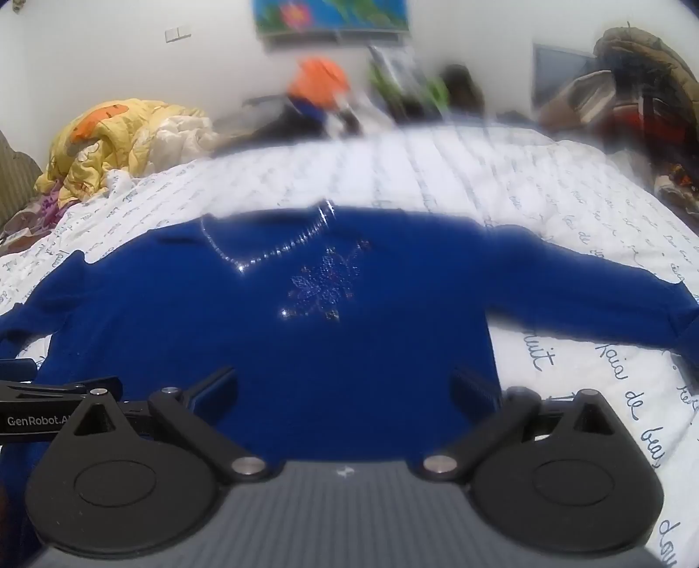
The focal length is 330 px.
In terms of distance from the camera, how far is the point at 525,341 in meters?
0.213

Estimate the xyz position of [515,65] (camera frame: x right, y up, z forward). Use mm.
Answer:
(1252, 1712, 1756)

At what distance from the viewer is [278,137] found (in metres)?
0.765

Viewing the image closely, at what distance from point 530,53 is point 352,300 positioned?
8.343 ft

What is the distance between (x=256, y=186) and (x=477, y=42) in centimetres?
265.5

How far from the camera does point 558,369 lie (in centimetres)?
18.8

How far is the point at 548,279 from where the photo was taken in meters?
0.250

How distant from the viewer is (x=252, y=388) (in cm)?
19.4

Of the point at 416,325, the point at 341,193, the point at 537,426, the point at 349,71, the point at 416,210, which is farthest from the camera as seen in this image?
the point at 349,71

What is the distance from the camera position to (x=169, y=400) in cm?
7.2

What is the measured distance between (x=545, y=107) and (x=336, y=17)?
5.157 feet

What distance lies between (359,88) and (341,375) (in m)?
2.547

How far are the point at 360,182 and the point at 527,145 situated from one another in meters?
0.452

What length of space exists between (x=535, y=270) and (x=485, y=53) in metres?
2.726

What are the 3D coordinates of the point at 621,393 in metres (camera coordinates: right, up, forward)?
(0.189, -0.069, 0.159)

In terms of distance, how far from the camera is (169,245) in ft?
1.198

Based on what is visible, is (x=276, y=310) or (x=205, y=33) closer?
(x=276, y=310)

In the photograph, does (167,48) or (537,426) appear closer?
(537,426)

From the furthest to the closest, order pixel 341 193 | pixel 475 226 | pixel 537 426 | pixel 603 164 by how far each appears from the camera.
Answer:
pixel 603 164, pixel 341 193, pixel 475 226, pixel 537 426

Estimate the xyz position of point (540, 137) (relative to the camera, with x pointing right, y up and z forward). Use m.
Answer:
(0.487, 0.398, 0.653)

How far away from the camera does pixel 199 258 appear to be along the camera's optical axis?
0.332 meters

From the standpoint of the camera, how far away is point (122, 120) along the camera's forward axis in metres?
0.725

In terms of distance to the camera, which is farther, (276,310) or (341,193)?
(341,193)
